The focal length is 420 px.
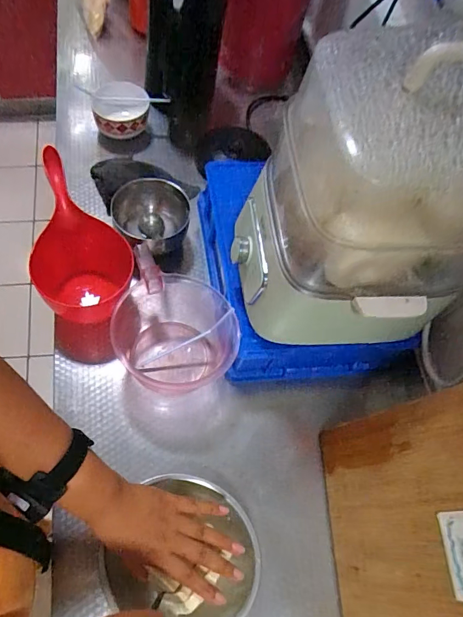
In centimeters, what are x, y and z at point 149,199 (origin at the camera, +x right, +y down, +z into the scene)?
(-15.2, -17.8, 75.0)

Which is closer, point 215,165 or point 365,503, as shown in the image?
point 365,503

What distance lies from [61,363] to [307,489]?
39.4 centimetres

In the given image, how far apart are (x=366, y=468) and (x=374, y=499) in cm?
3.8

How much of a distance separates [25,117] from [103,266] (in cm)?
198.9

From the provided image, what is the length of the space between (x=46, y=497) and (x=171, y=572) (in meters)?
0.16

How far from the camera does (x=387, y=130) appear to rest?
0.39m

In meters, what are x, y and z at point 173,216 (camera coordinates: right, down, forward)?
(-0.109, -0.145, 0.739)

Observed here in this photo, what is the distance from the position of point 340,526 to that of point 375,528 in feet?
0.17

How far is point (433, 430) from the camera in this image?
0.48m

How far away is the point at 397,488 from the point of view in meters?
0.49

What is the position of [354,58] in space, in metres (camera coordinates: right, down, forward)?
(0.095, -0.205, 0.428)

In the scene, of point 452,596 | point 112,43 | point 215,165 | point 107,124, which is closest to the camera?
point 452,596

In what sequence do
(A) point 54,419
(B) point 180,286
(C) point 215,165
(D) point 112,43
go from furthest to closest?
(D) point 112,43 > (C) point 215,165 > (B) point 180,286 > (A) point 54,419

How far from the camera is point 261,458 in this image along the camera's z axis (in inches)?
22.94

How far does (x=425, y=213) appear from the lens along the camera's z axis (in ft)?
1.34

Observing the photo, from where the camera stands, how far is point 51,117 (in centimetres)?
224.2

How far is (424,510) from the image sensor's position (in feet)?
1.50

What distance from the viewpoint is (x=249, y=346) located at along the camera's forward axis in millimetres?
580

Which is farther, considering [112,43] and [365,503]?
[112,43]

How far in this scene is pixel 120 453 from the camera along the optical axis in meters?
0.54

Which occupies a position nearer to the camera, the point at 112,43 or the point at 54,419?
the point at 54,419

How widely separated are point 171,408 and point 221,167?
41.5cm
